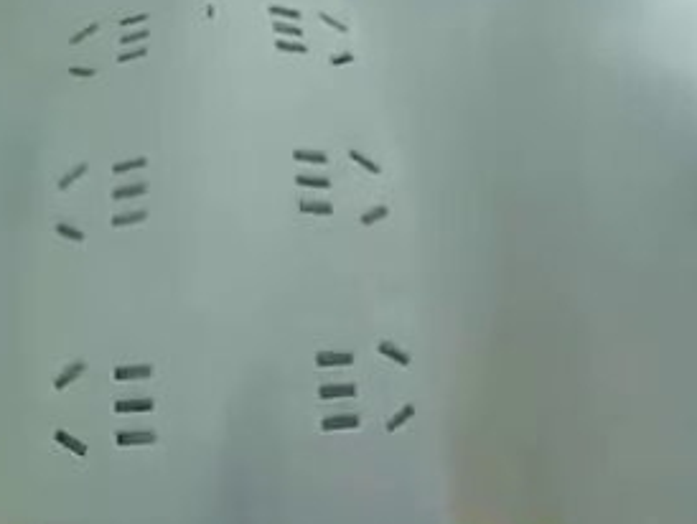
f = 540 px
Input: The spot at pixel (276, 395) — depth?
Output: The depth is 9.5cm.
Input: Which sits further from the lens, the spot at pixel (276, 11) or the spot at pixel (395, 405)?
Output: It's the spot at pixel (276, 11).
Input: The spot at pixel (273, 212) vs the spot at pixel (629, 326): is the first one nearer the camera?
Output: yes
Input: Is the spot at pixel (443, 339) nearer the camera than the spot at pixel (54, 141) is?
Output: no
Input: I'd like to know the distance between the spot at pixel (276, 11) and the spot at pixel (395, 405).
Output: I'd say 9.7cm.
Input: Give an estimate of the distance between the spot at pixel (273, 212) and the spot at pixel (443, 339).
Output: approx 6.5cm
